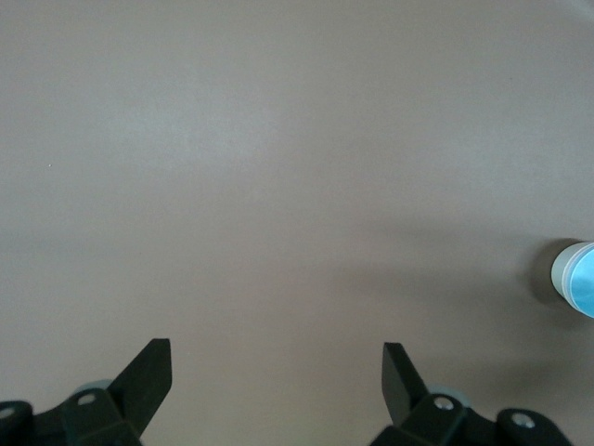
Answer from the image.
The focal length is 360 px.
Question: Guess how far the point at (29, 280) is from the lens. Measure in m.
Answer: It's roughly 0.62 m from the lens.

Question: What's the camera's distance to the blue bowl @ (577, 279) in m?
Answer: About 0.52 m from the camera.

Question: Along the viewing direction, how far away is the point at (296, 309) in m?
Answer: Estimated at 0.61 m.

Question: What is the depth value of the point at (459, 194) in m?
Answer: 0.58 m.

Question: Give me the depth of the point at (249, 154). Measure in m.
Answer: About 0.58 m.

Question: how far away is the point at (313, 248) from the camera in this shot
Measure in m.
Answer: Close to 0.60 m.

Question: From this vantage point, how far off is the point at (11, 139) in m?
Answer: 0.59 m or so.

